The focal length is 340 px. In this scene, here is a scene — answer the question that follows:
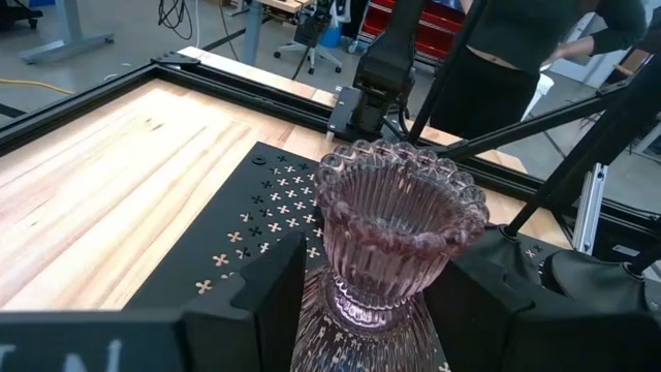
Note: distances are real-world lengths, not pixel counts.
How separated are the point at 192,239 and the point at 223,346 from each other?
128 mm

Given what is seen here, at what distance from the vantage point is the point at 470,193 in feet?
0.275

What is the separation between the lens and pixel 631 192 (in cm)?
294.2

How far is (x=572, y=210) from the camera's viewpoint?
1.836ft

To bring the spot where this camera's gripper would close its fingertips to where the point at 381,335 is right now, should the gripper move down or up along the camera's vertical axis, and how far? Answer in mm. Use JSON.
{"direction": "down", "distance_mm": 23}

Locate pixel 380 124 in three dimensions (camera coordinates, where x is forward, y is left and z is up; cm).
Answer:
(56.4, -8.0, 10.9)

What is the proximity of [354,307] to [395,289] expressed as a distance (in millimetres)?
16

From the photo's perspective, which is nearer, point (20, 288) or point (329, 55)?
point (20, 288)

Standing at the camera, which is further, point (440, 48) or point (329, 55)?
point (440, 48)

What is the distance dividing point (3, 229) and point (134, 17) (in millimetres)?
3536

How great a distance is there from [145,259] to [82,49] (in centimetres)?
274.0

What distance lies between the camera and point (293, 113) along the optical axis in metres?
0.564

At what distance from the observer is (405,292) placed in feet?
0.274

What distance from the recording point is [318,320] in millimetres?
100

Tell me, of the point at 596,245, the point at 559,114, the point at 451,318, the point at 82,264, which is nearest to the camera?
the point at 451,318

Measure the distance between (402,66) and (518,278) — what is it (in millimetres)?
464

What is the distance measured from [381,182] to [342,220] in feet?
0.070

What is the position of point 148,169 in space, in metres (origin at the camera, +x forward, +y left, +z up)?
(0.382, 0.213, 0.022)

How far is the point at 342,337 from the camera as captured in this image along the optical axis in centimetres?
9.8

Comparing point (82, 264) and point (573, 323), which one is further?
point (82, 264)

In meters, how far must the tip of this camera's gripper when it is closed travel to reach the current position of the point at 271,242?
0.077

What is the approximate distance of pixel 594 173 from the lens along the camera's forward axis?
1.722 ft

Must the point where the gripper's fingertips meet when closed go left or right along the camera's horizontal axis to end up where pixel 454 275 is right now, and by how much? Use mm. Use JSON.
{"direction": "right", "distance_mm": 19}

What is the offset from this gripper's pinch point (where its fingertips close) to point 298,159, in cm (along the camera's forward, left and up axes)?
(13.0, 3.5, 4.0)

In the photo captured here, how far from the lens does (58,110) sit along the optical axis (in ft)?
1.292

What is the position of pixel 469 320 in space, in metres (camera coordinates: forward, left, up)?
(0.073, -0.030, -0.029)

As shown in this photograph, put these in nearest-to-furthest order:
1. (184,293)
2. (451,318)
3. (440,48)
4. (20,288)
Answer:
1. (451,318)
2. (184,293)
3. (20,288)
4. (440,48)
